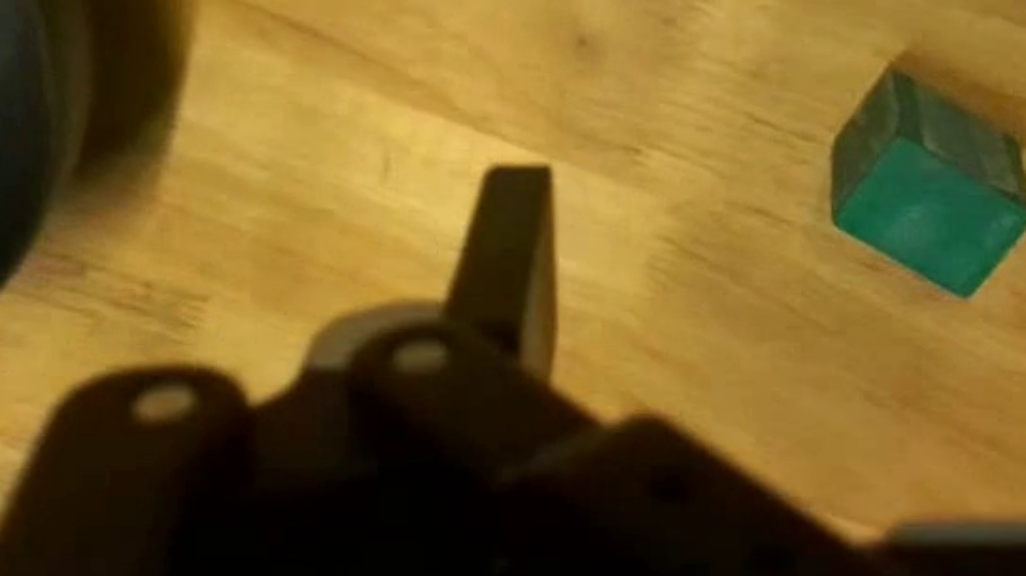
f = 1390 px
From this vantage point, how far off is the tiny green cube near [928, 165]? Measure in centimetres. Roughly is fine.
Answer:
It's about 30cm away.
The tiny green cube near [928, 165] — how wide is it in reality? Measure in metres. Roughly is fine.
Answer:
Probably around 0.05m.
